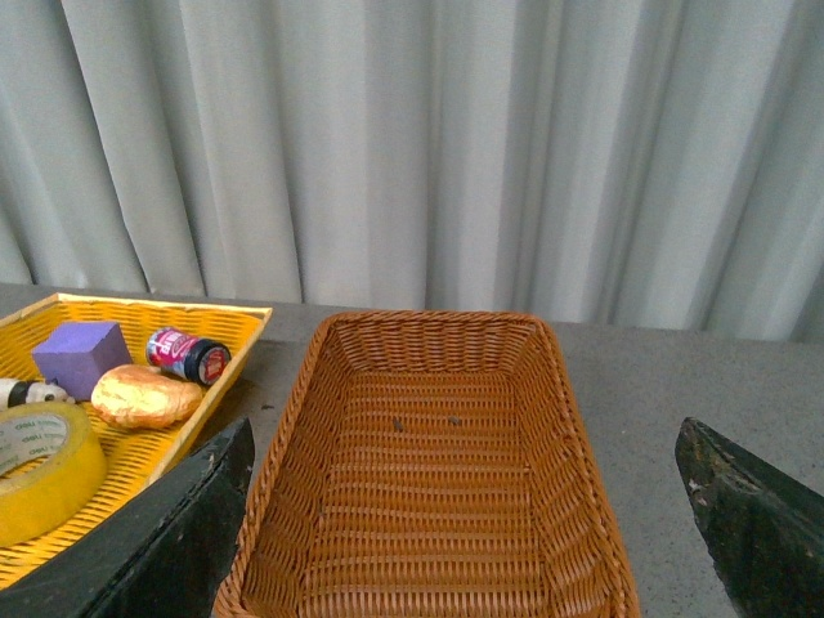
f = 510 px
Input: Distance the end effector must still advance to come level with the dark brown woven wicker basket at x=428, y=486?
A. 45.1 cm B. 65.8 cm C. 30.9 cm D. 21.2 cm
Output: D.
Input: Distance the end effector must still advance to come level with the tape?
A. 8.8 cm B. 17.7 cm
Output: B.
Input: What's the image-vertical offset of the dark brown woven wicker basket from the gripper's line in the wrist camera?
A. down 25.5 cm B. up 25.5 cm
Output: A.
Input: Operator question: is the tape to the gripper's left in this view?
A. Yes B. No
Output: A.
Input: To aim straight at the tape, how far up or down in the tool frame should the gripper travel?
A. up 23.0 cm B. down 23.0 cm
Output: B.
